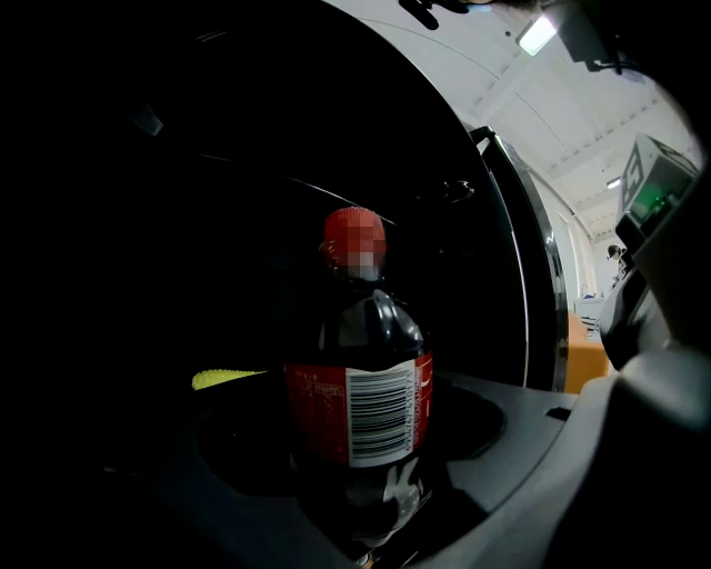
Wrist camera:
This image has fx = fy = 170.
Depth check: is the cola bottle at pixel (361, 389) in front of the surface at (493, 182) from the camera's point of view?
Yes.
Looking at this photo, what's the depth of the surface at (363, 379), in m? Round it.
0.08 m.
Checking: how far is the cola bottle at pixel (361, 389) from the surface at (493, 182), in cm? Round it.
29 cm.
